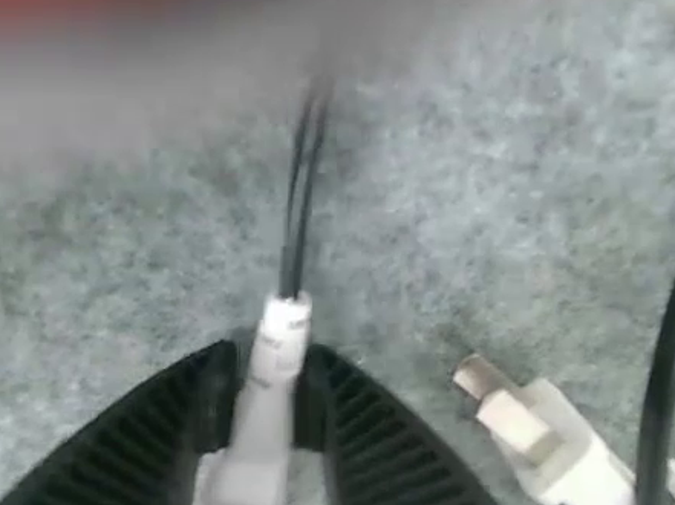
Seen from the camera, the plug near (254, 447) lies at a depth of 12.0 cm.
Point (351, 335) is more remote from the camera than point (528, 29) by 2.0 cm.
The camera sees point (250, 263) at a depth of 11.8 cm.
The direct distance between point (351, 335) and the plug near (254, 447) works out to 2.6 cm.
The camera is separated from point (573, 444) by 12.1 cm.
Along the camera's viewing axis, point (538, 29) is 10.5 cm out.
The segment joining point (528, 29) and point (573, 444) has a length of 6.9 cm.
